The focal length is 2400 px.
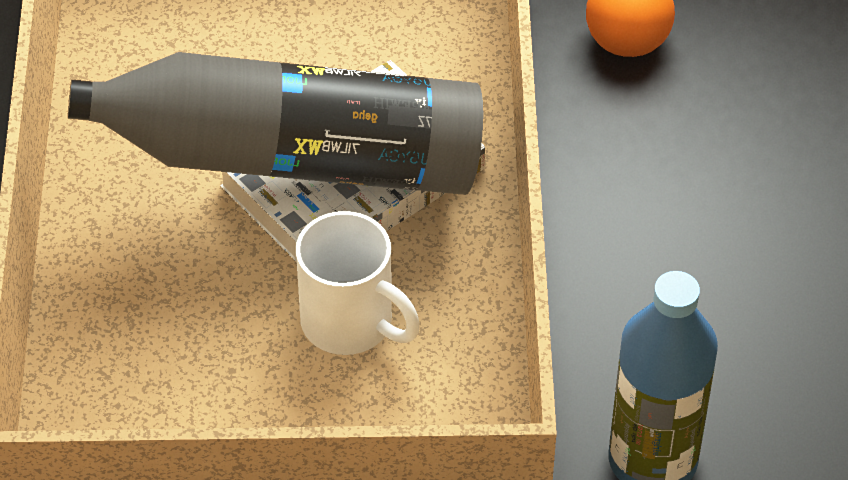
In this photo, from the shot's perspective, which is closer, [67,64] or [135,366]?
[135,366]

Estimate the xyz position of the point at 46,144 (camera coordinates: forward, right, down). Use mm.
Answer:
(1959, -307, -78)

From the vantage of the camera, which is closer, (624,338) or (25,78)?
(624,338)

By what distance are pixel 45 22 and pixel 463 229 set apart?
384mm

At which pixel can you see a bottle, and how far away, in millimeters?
(663, 385), 1650 millimeters

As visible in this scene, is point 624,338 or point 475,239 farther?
point 475,239

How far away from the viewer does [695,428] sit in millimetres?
1707

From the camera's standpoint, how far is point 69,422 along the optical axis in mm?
1794

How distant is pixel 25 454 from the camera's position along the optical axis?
165.6cm

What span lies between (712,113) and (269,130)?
400 mm

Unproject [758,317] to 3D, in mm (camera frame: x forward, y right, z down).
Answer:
(1859, 259, 60)

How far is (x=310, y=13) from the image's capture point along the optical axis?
2053 mm

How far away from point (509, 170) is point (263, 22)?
0.263 metres

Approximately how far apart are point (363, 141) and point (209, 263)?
6.63 inches

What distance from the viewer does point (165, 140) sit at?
1801mm

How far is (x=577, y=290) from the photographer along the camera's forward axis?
1.875 metres

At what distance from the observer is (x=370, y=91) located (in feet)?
5.989

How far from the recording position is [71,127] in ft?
6.473
